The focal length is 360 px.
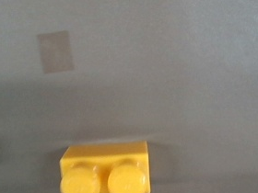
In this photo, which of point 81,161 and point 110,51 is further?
point 110,51

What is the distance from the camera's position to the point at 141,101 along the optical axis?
282 mm

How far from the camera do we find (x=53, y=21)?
27.6 centimetres

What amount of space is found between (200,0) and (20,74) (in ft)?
0.485

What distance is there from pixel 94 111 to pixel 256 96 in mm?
130

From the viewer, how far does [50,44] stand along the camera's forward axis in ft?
0.909

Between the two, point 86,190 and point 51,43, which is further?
point 51,43

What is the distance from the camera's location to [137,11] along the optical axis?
0.275m

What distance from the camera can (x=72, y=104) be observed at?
0.925 ft

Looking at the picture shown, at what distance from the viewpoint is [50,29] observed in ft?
0.905

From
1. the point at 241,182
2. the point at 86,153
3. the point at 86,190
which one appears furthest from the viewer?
the point at 241,182

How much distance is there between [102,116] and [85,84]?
2.8 cm

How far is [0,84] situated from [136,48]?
10.8cm

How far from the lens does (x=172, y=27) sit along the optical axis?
27.6cm

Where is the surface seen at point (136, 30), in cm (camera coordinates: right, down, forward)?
(0.6, -4.9, 27.6)

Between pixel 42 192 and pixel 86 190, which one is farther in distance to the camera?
pixel 42 192

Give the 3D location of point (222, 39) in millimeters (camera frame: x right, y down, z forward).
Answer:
(72, -44, 277)

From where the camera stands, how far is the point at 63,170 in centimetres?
25.2

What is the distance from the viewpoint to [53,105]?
0.926 ft

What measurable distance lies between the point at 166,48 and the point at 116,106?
0.196 ft

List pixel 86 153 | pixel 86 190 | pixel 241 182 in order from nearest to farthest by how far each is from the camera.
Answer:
pixel 86 190
pixel 86 153
pixel 241 182

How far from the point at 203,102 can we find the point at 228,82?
2.6cm

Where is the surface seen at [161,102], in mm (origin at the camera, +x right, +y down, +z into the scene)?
(26, 5, 282)
